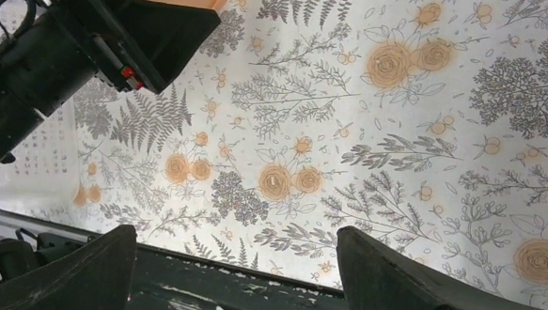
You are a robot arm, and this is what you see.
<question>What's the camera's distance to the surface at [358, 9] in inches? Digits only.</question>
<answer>16.9</answer>
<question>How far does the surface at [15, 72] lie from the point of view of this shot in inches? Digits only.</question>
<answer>10.8</answer>
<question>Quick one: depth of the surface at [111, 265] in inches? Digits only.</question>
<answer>4.6</answer>
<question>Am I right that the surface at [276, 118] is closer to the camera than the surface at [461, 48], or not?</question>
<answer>No</answer>
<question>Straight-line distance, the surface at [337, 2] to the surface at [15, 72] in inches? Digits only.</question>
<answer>12.3</answer>
